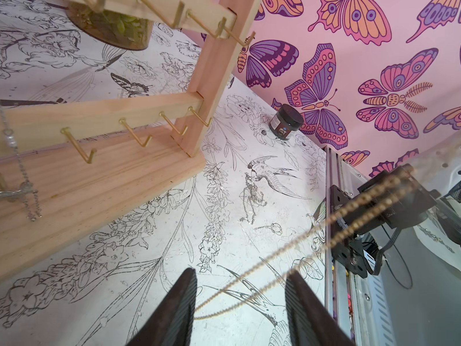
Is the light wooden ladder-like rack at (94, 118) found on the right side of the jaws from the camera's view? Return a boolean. False
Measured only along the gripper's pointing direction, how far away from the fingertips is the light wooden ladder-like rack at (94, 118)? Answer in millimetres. The along-axis distance from the fingertips to the light wooden ladder-like rack at (94, 118) works out to 86 millimetres.
